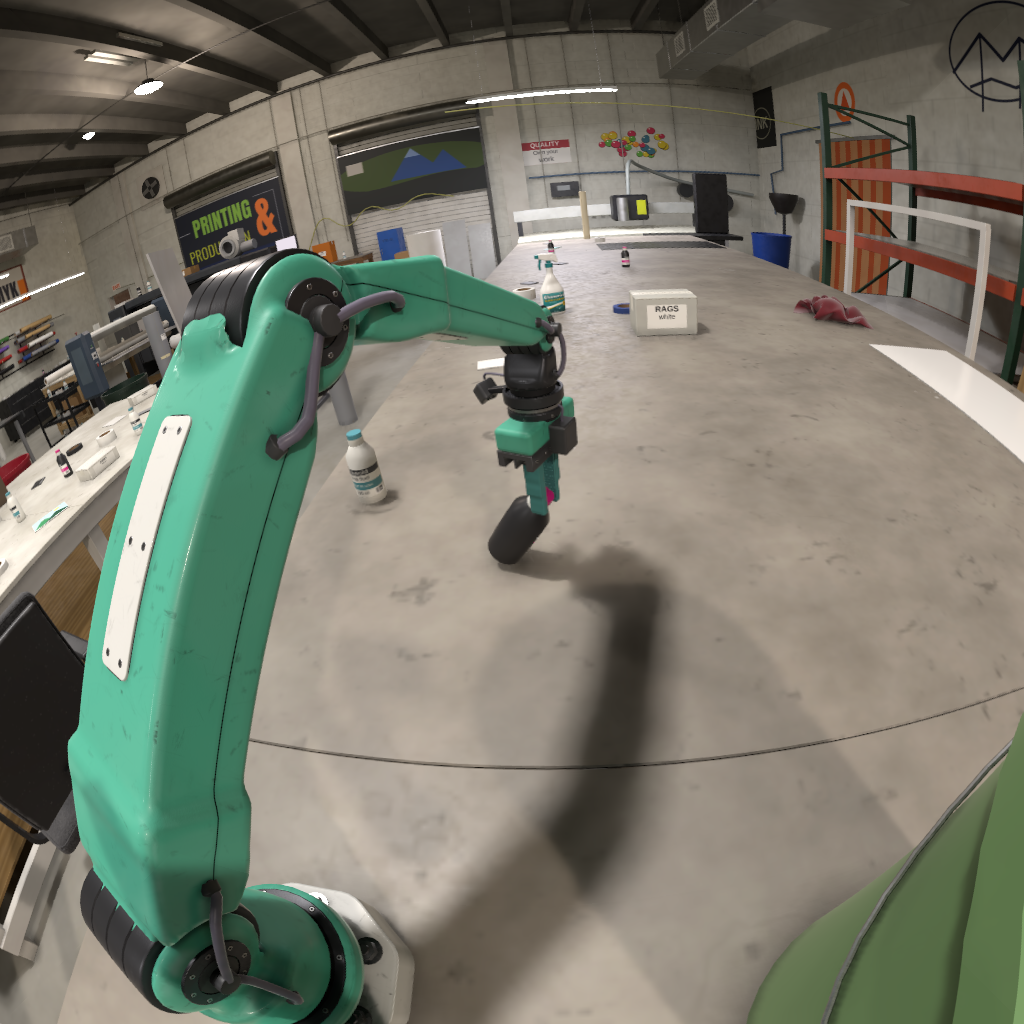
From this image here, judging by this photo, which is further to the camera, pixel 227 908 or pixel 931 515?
pixel 931 515

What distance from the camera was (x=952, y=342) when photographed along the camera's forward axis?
8.710 feet

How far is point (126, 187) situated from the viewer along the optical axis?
773.2 centimetres

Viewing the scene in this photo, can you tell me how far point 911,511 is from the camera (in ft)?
2.27

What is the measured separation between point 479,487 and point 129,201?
13.74m

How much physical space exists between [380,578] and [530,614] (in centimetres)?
24.9

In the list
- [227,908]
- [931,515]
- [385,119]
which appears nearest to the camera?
[227,908]

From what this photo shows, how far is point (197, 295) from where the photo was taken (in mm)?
199

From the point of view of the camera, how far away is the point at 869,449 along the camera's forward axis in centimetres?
87.1

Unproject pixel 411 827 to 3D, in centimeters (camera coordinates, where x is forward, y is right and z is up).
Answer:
(42.3, -9.9, -31.2)

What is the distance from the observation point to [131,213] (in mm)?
8124

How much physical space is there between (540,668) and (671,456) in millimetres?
540

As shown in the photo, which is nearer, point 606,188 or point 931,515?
point 931,515

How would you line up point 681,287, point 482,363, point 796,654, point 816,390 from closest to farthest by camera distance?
point 796,654
point 816,390
point 482,363
point 681,287

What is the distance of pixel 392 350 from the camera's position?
5393 mm

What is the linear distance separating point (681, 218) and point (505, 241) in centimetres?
363.8

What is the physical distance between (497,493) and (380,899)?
2.231 feet

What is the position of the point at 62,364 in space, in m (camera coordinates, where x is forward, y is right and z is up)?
(7.950, -10.384, 3.407)

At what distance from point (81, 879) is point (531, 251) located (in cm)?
559.3

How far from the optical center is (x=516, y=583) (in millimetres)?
704

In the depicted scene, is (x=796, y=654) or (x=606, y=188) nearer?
(x=796, y=654)

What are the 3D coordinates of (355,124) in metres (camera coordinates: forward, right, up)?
(7.356, -3.024, 7.489)

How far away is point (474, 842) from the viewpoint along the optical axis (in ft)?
1.33
